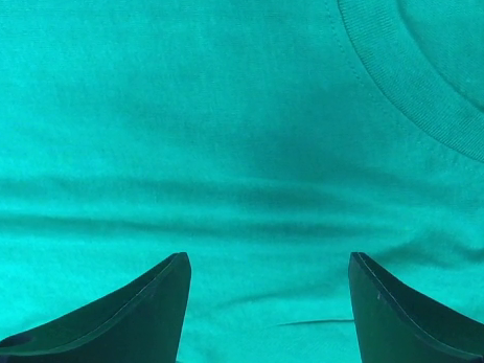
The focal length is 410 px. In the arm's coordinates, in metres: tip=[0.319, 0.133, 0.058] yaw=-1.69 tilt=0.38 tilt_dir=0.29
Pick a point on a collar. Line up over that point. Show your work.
Collar: pixel (450, 121)
Going straight down, the gripper lands at: (286, 201)
Offset right in the picture ≈ 0.066 m
Offset up in the picture ≈ 0.040 m
Picture right, in the arm's axes = (cos(yaw), sin(yaw)) = (cos(-1.69), sin(-1.69)) = (-0.119, -0.993)
Picture up, in the arm's axes = (-sin(yaw), cos(yaw)) = (0.993, -0.119)
Move = offset right × picture right + offset up × picture up = 0.066 × (-0.119, -0.993) + 0.040 × (0.993, -0.119) = (0.032, -0.070) m
Target = tip + move = (0.319, 0.133) + (0.032, -0.070) = (0.351, 0.063) m
Length of the move = √(0.032² + (-0.070)²) = 0.077 m
Lined up to begin with (within 0.02 m)? 0.077 ≥ 0.02, so no
